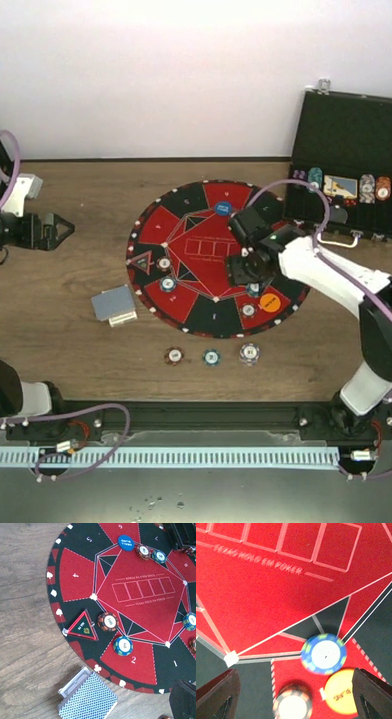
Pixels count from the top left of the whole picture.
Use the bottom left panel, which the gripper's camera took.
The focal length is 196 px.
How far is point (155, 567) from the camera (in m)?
0.52
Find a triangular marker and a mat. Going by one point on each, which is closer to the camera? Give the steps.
Triangular marker: pixel (84, 626), depth ≈ 39.4 cm
Mat: pixel (142, 613), depth ≈ 45.8 cm
Comparison: 39.4 < 45.8
Closer to the camera: triangular marker
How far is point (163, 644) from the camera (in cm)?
45.0
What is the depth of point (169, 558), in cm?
55.1
